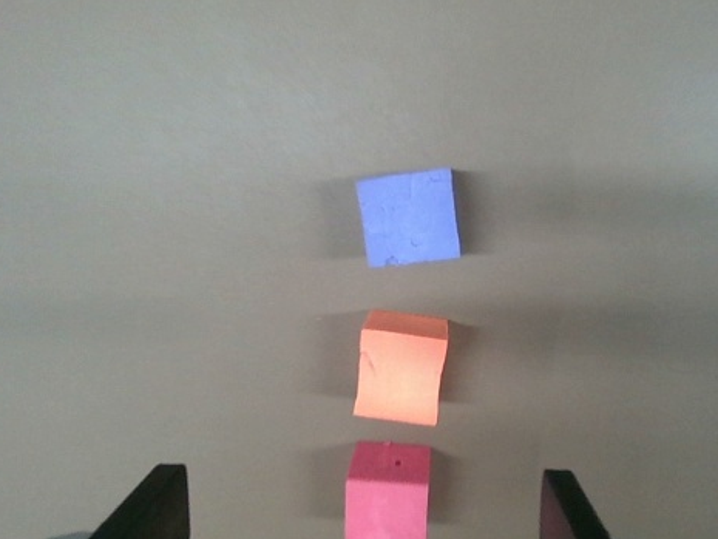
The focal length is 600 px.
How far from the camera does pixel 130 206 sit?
472 mm

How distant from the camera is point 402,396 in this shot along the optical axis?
0.412 m

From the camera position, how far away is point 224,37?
1.443 ft

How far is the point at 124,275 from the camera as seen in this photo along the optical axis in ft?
1.586

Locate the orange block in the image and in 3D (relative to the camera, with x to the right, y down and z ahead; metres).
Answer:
(402, 368), at (0.030, 0.068, 0.408)

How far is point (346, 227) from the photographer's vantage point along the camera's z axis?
45.4 centimetres

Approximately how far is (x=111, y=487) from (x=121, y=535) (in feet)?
1.489

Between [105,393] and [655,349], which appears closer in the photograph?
[655,349]

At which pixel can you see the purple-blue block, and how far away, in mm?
[406, 216], 389 mm

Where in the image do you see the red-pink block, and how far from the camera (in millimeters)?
(386, 496), 429 millimeters

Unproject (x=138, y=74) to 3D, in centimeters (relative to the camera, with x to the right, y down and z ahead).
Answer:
(-16.1, -14.3, 45.3)

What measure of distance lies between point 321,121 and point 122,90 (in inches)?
5.92

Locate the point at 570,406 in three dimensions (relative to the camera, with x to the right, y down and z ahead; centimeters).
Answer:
(16.6, 10.8, 45.7)

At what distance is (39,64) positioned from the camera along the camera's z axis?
1.511 ft

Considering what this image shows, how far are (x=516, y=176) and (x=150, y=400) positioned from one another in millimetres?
342

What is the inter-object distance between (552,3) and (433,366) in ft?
0.867

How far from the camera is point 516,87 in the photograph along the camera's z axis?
16.52 inches

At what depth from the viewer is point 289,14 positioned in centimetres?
43.1

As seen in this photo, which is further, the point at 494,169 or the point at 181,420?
the point at 181,420

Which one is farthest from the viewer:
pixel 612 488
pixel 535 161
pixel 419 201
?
pixel 612 488
